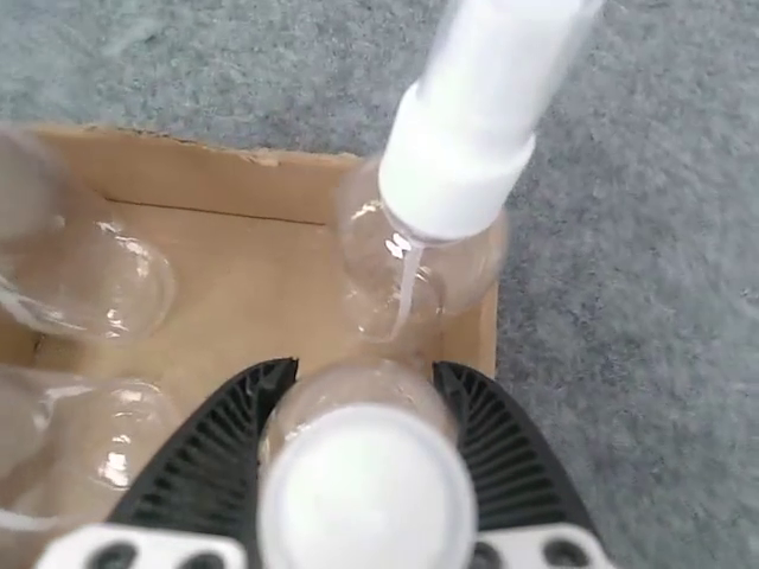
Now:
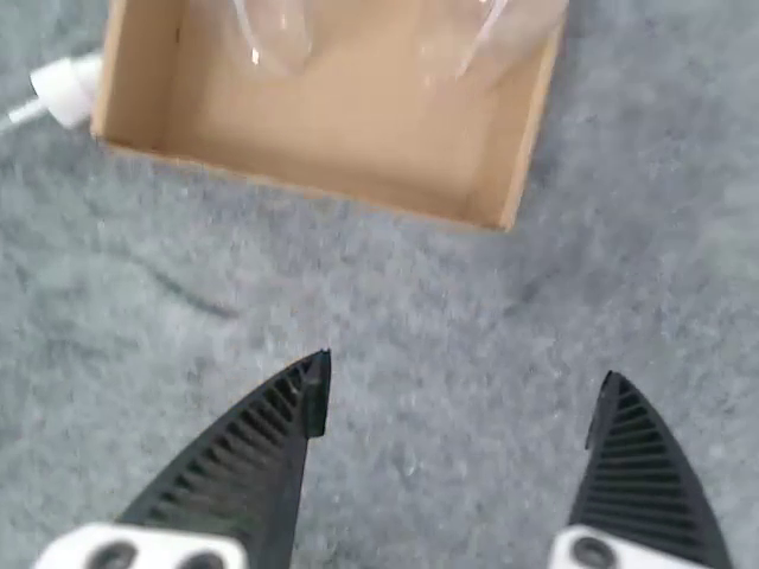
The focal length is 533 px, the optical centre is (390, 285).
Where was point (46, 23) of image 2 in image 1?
out of view
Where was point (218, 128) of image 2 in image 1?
hidden
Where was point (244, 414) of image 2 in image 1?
on the gripper
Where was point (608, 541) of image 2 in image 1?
on the gripper
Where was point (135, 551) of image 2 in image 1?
on the gripper
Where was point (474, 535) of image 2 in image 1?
out of view
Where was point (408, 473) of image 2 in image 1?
out of view
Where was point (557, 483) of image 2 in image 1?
out of view
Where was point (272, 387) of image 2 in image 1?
on the gripper
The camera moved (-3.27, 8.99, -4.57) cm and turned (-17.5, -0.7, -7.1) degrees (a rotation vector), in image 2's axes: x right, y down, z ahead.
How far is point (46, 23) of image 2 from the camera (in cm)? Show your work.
Same point in image 1: out of view, so can't triangulate
Estimated depth ≈ 24.4 cm
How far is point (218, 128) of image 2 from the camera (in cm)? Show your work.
Same point in image 1: hidden, so can't triangulate
Estimated depth ≈ 25.3 cm
